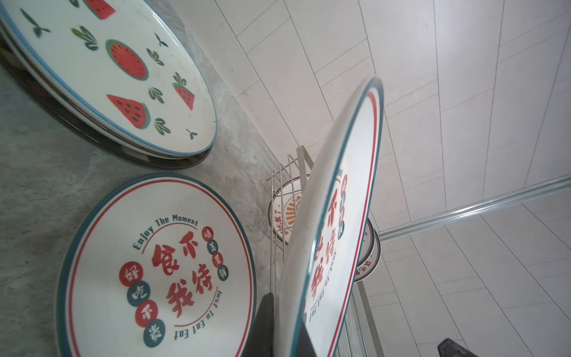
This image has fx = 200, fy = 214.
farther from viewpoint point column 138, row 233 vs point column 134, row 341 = point column 138, row 233
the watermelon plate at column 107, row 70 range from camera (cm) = 18.2
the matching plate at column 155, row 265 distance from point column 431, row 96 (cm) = 69.9
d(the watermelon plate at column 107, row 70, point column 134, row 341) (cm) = 21.6
